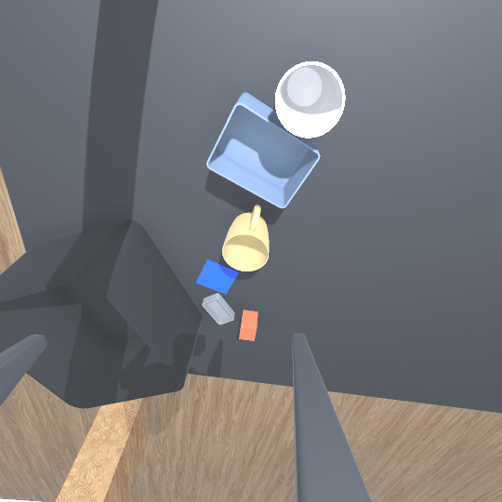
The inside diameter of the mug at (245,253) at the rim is 7 centimetres.
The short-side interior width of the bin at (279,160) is 9 centimetres.
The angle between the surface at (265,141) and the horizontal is 0 degrees.
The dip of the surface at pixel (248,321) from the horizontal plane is 90 degrees.
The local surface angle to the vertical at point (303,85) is 90 degrees.
